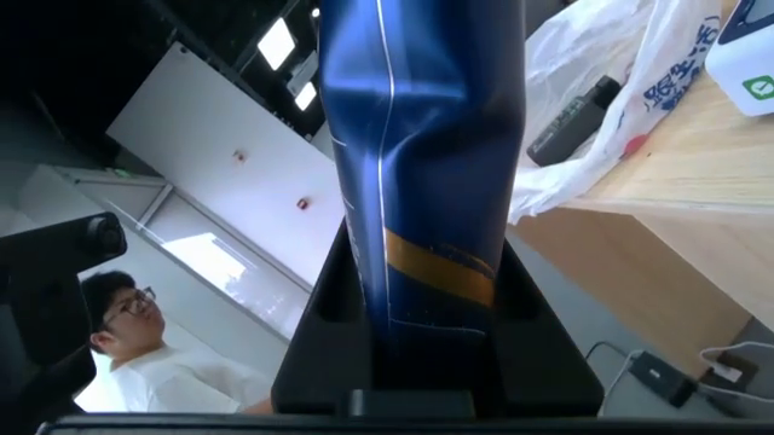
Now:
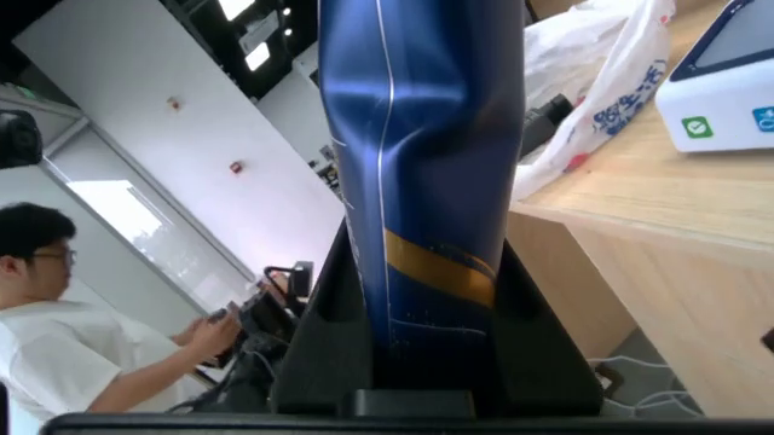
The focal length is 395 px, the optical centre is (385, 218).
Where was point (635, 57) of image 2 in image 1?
[679, 20]
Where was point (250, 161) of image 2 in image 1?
[314, 196]
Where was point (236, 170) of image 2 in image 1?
[303, 207]
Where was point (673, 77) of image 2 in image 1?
[721, 39]
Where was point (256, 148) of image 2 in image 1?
[317, 183]
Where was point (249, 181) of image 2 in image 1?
[316, 214]
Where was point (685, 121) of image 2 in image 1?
[746, 83]
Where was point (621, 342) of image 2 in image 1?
[742, 326]
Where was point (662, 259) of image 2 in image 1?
[750, 239]
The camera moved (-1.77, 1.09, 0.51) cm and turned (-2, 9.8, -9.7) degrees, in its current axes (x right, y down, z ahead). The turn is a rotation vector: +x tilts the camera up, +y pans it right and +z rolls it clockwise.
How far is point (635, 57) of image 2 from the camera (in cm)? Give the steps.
In image 1: (679, 20)
Lens distortion: small
Without the rotation = (679, 20) rotated by (2, -9.8, 9.7) degrees = (615, 68)
Parallax in x = 615 − 635 = -20 px
Pixels from centre = 615 − 385 = 230 px
Depth = (focal length × move right − pixels from centre × move ahead) / parallax = (395 × (-1.77) − 230 × 0.51) / (-20) = (-699.15 − 117.3) / (-20) = -816.45 / (-20) = 40.8 cm
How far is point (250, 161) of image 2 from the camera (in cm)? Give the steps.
In image 1: (314, 196)
Lens distortion: small
Without the rotation = (314, 196) rotated by (2, -9.8, 9.7) degrees = (248, 163)
Parallax in x = 248 − 250 = -2 px, too small to triangulate
Estimated depth ≈ 310.5 cm
